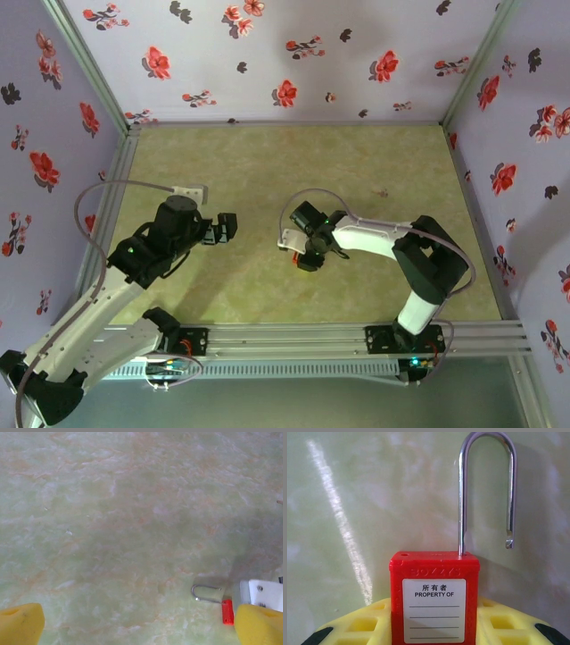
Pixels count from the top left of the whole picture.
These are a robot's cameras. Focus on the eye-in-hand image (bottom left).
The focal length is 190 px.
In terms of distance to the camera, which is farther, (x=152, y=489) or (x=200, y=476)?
(x=200, y=476)

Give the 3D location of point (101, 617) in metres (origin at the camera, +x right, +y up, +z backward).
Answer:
(-0.059, -0.117, -0.282)

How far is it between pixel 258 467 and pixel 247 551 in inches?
10.73

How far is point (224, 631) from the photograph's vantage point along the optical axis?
318 mm

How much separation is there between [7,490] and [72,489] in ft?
0.361

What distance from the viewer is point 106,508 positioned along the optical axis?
0.363 m

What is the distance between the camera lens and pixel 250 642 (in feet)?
0.259

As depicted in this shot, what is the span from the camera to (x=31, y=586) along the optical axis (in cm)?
27.6

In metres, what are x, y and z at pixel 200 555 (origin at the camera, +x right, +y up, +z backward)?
(0.112, -0.033, -0.369)

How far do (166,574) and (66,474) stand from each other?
269 millimetres

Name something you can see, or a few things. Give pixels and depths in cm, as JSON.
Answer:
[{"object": "padlock", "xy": [228, 612], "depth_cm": 31.9}]

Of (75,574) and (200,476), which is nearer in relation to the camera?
(75,574)

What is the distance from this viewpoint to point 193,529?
1.284 feet

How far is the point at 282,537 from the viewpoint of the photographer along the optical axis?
442 mm

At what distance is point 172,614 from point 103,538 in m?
0.170

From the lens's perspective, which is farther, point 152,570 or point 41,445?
point 41,445

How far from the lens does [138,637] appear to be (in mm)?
282

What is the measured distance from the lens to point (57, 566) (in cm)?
29.7
